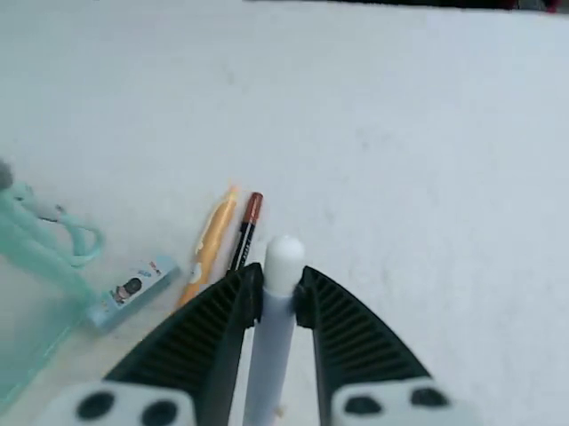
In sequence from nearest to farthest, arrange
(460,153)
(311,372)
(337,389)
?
1. (337,389)
2. (311,372)
3. (460,153)

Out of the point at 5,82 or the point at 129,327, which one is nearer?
the point at 129,327

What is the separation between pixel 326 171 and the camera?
0.30 m

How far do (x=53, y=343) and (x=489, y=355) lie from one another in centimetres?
26.6

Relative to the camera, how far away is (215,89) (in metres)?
0.33

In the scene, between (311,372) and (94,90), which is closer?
(311,372)

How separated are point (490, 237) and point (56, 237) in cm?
29.7

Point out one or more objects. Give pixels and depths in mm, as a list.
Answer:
- thin white plastic pen (284, 253): 129 mm

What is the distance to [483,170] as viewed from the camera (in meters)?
0.30

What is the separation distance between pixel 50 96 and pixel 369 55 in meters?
0.27

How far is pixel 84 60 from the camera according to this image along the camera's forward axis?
0.34m

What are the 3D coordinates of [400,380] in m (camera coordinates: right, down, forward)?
(0.022, 0.035, 0.084)

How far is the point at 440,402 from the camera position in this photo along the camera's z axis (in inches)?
2.99

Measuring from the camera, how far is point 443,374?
9.46 inches

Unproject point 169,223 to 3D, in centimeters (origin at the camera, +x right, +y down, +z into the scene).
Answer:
(-8.7, 0.7, 28.0)

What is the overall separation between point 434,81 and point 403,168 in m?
0.09

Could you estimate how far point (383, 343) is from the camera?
0.10 metres

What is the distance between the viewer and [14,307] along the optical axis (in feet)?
0.83
